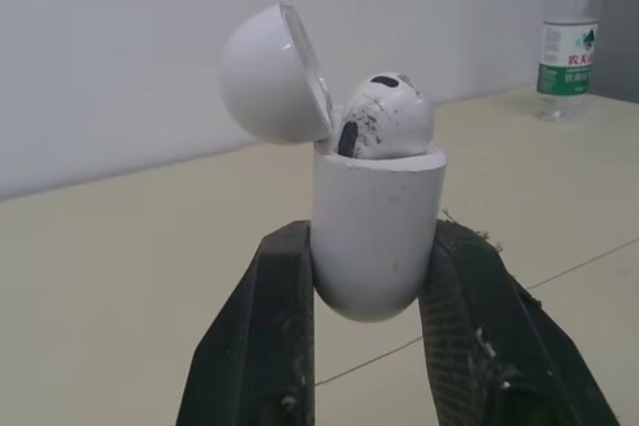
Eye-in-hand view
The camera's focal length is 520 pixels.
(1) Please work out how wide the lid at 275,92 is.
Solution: 15 millimeters
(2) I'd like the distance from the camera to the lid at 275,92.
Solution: 71 millimeters
